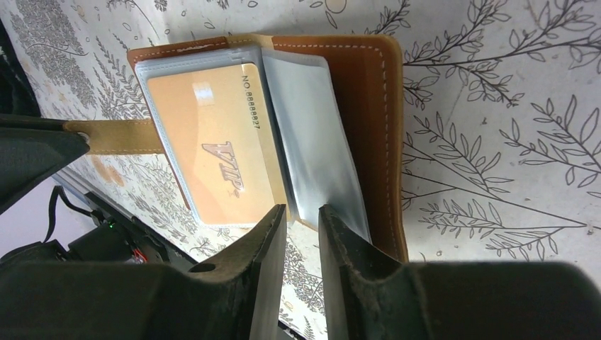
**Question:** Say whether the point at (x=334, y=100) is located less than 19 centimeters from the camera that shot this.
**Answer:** yes

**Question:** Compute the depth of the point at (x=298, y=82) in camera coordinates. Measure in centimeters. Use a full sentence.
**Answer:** From the viewpoint of this photo, the point at (x=298, y=82) is 11.6 centimeters away.

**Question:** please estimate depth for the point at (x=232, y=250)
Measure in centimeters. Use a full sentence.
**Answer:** The camera sees the point at (x=232, y=250) at a depth of 8.9 centimeters.

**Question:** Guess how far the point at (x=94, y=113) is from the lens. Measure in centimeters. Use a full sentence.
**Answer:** The point at (x=94, y=113) appears at a camera distance of 30.2 centimeters.

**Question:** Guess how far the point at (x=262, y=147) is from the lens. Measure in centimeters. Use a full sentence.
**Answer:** Looking through the camera, the point at (x=262, y=147) is about 14.7 centimeters away.

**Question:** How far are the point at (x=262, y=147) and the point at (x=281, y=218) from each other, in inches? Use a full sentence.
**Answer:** The point at (x=281, y=218) lies at a distance from the point at (x=262, y=147) of about 1.5 inches.

